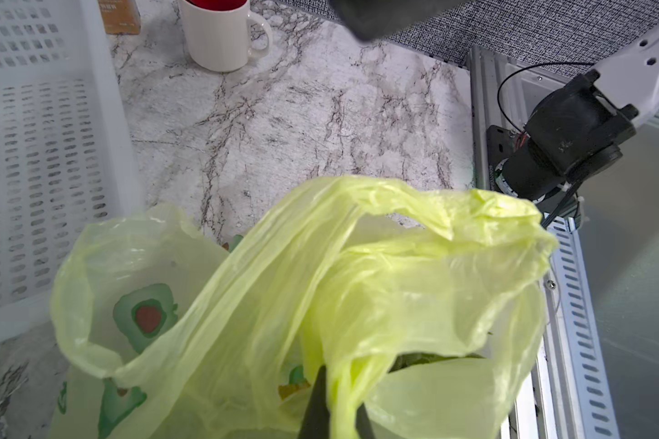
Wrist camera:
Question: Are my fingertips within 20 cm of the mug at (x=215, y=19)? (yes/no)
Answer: No

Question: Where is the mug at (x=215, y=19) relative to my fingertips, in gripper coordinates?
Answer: Left 13.1 cm / up 11.1 cm / forward 34.3 cm

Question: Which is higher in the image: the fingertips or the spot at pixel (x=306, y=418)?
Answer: The fingertips

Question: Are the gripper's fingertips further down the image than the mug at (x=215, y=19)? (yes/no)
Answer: Yes

